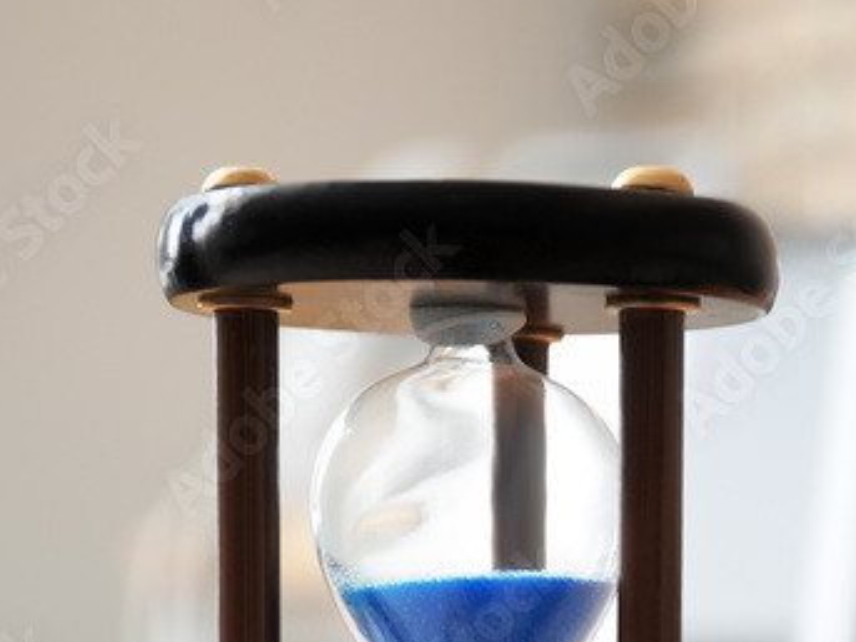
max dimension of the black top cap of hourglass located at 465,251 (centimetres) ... 9
